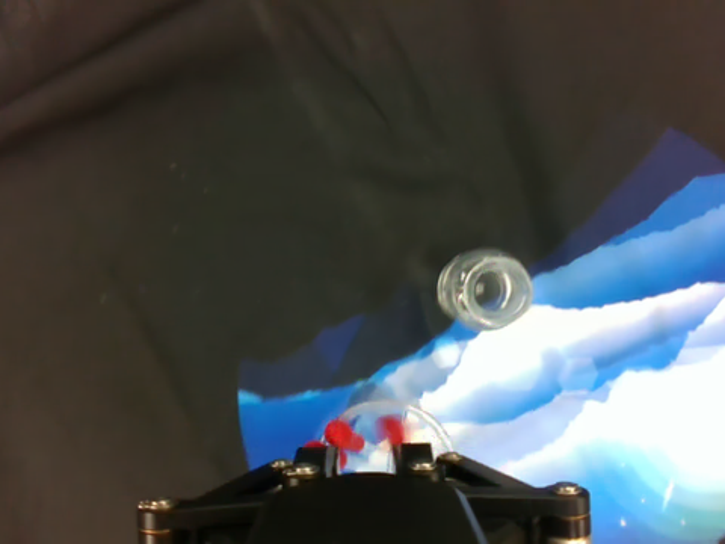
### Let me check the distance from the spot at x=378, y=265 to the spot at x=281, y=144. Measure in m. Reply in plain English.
The 3D distance between the spot at x=378, y=265 and the spot at x=281, y=144 comes to 0.096 m.

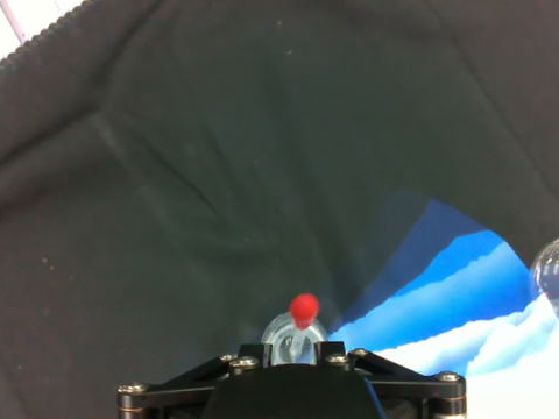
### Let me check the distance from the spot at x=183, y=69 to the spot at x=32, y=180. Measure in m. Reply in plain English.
The 3D distance between the spot at x=183, y=69 and the spot at x=32, y=180 comes to 0.148 m.

